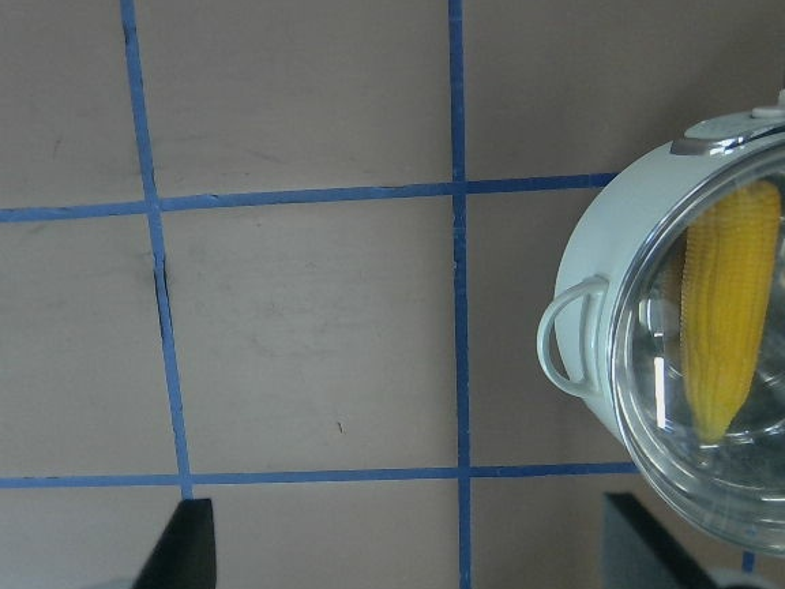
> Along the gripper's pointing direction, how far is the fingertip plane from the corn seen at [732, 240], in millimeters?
235 millimeters.
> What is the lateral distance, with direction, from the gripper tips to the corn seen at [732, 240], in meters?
Right: 0.222 meters.
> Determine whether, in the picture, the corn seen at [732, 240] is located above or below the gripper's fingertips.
Above.
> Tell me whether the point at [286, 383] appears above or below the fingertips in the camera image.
Above.
